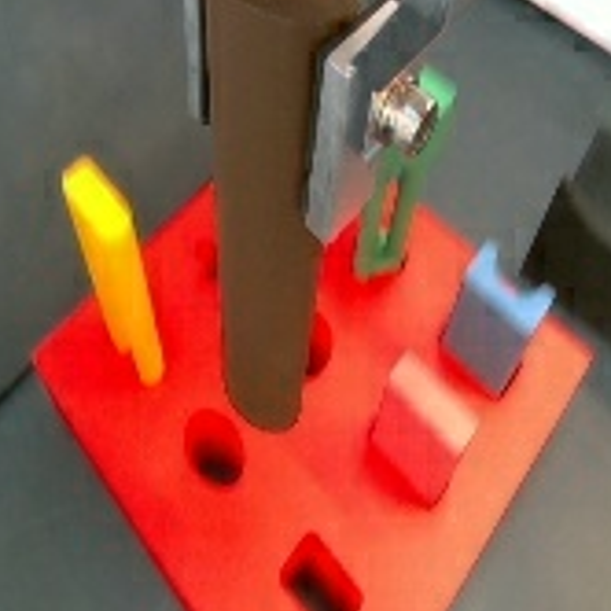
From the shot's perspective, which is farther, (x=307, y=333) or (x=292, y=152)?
(x=307, y=333)

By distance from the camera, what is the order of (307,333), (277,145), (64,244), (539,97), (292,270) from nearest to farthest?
(277,145) < (292,270) < (307,333) < (64,244) < (539,97)

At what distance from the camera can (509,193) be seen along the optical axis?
1.525ft

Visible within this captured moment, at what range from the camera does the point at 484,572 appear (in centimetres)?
34.2

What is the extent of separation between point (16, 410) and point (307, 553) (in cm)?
20.1

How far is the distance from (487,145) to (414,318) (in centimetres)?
19.1

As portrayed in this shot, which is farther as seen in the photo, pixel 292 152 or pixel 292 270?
pixel 292 270

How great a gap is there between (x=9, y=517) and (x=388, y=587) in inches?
8.74

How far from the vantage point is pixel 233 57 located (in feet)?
0.423

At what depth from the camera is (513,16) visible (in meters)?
0.564

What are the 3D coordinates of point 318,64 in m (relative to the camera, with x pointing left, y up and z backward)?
(-0.003, 0.039, -0.122)

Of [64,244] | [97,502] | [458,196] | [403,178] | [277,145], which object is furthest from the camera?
[458,196]

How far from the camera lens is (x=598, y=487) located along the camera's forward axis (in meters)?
0.368

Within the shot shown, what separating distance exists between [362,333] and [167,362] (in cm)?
11.4

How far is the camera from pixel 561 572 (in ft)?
1.135

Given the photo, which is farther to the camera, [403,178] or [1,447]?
[1,447]

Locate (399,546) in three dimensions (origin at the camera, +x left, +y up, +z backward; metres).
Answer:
(-0.045, -0.088, -0.295)

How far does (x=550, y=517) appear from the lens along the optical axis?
35.9 cm

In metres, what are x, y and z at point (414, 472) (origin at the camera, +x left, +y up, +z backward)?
(-0.053, -0.062, -0.299)

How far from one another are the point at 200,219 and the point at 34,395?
141 millimetres

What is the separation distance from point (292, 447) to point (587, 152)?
0.298 meters

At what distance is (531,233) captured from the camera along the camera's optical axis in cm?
44.9

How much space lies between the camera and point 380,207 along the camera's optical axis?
31.7 cm
